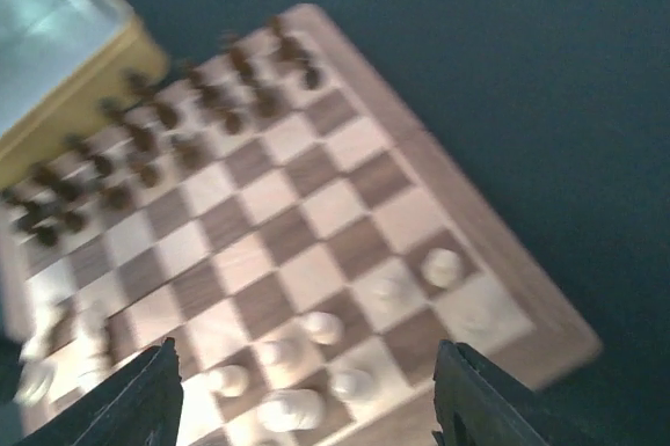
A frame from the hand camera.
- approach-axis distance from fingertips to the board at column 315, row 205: 169 mm
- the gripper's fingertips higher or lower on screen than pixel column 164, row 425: higher
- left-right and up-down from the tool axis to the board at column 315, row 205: right 7 mm, then down 41 mm
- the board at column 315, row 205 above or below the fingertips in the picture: above
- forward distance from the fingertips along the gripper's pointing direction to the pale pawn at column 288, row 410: 53 mm
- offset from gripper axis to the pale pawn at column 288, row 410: left 6 mm, then down 74 mm
